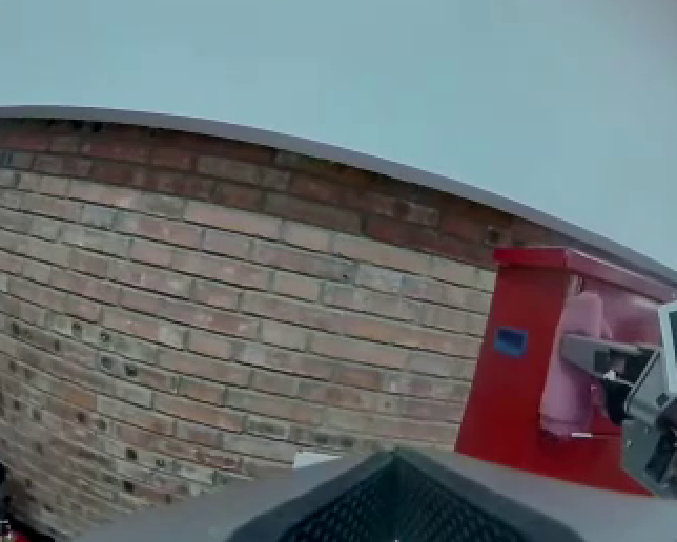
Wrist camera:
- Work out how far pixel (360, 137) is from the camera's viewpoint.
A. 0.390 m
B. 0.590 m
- B
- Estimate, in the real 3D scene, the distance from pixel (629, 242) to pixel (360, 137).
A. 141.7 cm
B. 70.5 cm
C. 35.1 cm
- B
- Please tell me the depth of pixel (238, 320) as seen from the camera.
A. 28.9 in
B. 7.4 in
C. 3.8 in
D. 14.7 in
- A
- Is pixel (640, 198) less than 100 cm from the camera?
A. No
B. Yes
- B
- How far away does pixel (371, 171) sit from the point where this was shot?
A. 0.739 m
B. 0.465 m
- A
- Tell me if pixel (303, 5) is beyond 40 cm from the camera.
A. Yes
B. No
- A
